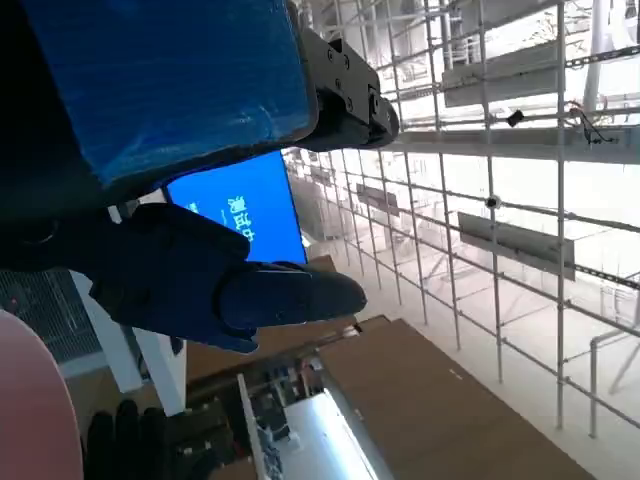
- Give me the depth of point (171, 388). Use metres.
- approximately 1.068 m
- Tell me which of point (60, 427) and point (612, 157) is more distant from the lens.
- point (612, 157)
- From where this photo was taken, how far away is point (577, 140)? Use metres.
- approximately 2.138 m
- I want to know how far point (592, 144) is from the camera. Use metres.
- approximately 2.067 m
